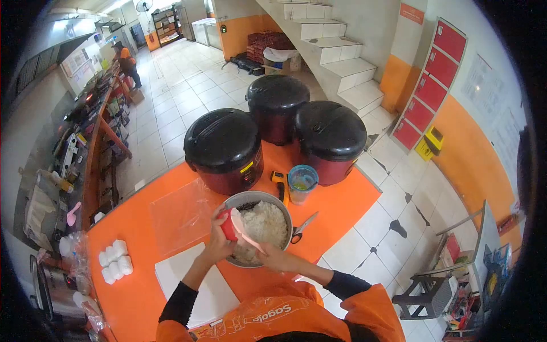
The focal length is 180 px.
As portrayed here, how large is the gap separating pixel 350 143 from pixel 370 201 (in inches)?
10.52

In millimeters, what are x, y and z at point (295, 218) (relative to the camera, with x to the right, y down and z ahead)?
(114, 173, 607)

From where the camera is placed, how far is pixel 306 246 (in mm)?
552

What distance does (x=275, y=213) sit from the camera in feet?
1.746

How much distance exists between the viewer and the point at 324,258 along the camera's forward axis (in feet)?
4.116

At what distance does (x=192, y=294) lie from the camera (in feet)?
1.045

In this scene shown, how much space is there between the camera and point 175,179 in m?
0.717

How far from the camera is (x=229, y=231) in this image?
0.397 m

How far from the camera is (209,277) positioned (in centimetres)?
51.3

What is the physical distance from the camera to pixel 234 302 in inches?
17.76

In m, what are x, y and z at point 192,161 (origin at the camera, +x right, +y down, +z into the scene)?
(-0.219, -0.027, 0.513)

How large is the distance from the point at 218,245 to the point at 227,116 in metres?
0.366

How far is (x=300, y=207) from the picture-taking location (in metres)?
0.621

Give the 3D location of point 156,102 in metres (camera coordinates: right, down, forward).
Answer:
(-1.838, -1.160, 2.426)
